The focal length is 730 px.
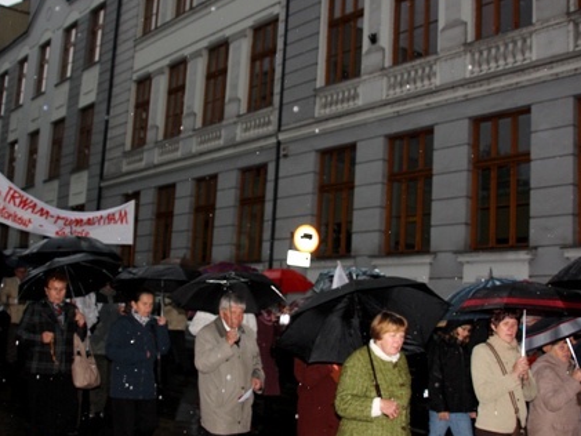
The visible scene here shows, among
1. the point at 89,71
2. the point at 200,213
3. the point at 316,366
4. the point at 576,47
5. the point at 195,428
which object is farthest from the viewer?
the point at 89,71

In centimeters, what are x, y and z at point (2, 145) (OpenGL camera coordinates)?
(-1444, 362, -3643)

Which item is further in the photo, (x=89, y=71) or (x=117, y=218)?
(x=89, y=71)

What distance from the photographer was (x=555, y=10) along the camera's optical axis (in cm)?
1310

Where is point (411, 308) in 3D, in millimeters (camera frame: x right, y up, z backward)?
(1036, -773, -6284)

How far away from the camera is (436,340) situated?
7.43 meters

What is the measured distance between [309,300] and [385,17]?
38.9ft

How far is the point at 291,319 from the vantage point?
20.0 ft

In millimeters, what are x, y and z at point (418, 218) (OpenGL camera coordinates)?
(2647, -17, -15238)

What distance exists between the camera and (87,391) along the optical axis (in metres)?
9.42

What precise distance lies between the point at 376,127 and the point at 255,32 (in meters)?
6.37

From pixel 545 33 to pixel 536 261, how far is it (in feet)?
13.3

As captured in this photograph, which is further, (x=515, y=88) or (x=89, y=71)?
(x=89, y=71)

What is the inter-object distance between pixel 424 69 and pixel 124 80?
45.9 ft

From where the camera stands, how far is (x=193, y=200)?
22.1 metres

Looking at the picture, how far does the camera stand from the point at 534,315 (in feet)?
21.2

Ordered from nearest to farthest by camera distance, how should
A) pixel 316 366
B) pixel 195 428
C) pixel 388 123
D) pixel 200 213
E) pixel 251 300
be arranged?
pixel 316 366 < pixel 251 300 < pixel 195 428 < pixel 388 123 < pixel 200 213

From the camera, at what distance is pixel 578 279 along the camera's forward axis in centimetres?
824

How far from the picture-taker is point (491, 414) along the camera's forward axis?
5.48 metres

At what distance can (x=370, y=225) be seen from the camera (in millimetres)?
15960

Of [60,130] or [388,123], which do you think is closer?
[388,123]

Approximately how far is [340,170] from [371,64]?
2560 millimetres

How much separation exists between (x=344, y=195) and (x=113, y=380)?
36.3 ft
